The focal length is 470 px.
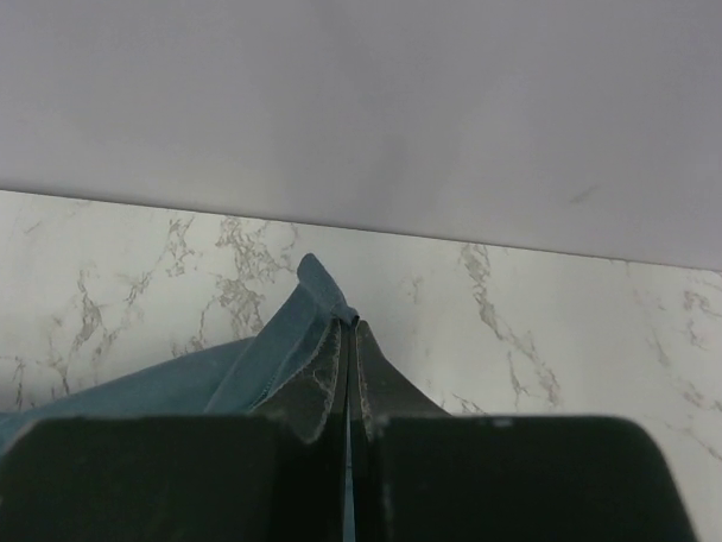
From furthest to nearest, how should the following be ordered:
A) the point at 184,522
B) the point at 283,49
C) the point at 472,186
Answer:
1. the point at 472,186
2. the point at 283,49
3. the point at 184,522

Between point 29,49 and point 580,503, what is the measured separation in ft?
0.816

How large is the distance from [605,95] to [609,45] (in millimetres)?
26

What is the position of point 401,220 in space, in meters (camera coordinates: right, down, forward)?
(0.027, -0.033, 0.308)

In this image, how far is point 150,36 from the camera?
0.177 m

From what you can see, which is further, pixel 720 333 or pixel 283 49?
pixel 720 333

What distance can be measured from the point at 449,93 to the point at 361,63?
3.9cm

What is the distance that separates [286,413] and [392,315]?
0.233 metres

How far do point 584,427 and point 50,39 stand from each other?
0.234 meters

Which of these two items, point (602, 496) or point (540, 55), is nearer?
point (602, 496)

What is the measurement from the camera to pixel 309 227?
0.325m

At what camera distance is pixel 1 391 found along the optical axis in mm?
286

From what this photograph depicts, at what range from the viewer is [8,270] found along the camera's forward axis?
0.309 metres

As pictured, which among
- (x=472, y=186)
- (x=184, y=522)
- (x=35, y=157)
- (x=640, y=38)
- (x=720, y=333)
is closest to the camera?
(x=184, y=522)

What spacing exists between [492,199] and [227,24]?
167mm

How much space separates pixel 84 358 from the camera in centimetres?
29.4

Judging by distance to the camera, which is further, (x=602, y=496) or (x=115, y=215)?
(x=115, y=215)

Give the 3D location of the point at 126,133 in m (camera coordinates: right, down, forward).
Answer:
(-0.126, -0.074, 0.246)

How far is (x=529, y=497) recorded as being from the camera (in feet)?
0.100

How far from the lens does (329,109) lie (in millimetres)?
209

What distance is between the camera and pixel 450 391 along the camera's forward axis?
11.59 inches

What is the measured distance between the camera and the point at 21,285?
0.306 metres

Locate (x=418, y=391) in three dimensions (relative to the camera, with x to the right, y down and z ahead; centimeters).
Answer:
(1.1, 2.3, 9.0)
